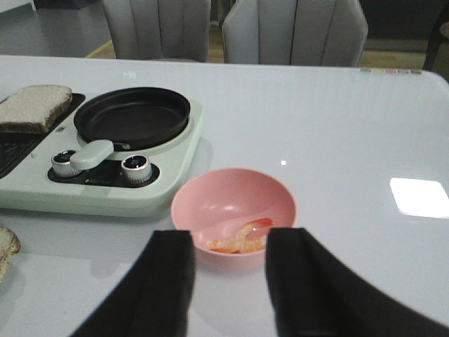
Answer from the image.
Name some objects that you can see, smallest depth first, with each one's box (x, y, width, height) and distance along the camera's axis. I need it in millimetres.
1. shrimp: [206, 218, 68, 35], 376 mm
2. pink bowl: [171, 168, 126, 101], 411 mm
3. bread slice: [0, 85, 72, 48], 517 mm
4. black frying pan: [74, 87, 116, 64], 529 mm
5. gray chair: [222, 0, 146, 67], 1256 mm
6. gray chair: [103, 0, 108, 62], 1691 mm

